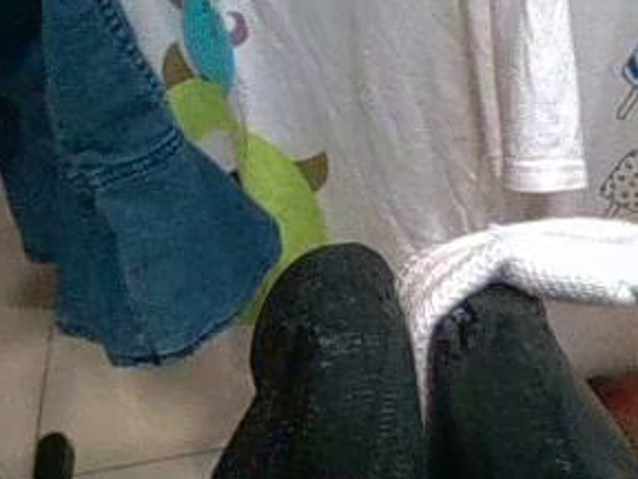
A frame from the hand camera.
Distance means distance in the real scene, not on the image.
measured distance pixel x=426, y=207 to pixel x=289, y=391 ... 0.543 m
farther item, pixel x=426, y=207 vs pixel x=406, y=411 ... pixel x=426, y=207
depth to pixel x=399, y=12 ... 0.532 m
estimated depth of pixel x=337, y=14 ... 0.566 m
